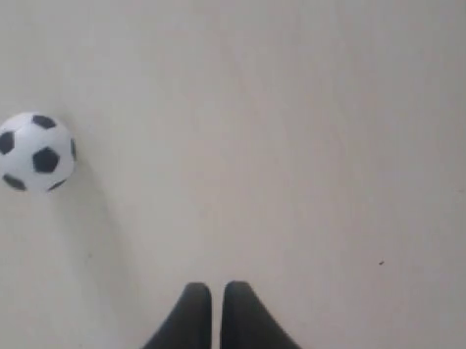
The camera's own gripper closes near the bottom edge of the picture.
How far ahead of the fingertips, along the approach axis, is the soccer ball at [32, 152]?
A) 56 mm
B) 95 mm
B

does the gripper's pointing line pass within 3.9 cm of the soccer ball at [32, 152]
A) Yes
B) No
B

